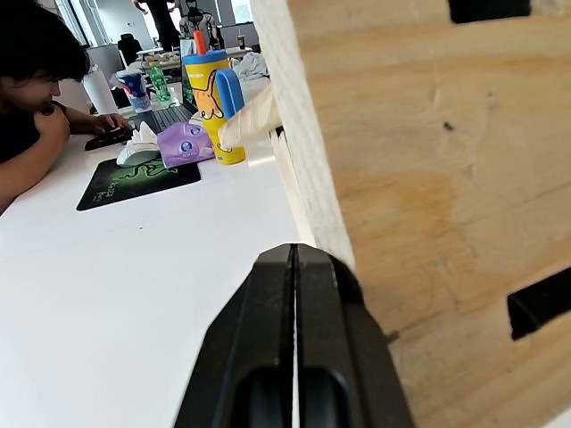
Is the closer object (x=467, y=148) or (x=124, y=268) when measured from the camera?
(x=467, y=148)

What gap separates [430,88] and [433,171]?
0.02 metres

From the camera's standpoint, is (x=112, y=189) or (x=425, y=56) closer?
(x=425, y=56)

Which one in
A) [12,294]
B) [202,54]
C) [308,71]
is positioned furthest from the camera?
[202,54]

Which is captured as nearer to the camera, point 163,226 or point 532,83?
point 532,83

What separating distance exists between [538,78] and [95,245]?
0.52m

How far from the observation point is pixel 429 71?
0.237 ft

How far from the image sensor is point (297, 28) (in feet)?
0.22

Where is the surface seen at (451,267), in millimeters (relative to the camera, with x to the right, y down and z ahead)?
(48, 10, 81)

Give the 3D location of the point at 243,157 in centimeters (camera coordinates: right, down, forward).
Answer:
(-11.4, -18.0, 63.8)

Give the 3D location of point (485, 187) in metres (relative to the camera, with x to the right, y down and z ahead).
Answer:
(0.057, -0.013, 0.080)

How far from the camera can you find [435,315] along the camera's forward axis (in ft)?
0.27

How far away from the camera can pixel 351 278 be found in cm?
8.0

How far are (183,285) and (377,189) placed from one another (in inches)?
12.47

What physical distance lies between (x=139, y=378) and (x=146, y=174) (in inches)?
19.84

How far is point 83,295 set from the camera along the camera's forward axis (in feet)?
1.12

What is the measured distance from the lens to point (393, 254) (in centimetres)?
7.7

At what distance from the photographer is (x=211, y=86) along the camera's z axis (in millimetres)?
520

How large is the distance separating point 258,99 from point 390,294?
0.396 ft

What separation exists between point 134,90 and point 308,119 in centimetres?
126.8

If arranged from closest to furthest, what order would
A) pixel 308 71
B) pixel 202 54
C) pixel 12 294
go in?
pixel 308 71 < pixel 12 294 < pixel 202 54

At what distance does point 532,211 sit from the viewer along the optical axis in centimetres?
8.4

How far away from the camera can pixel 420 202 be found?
77mm
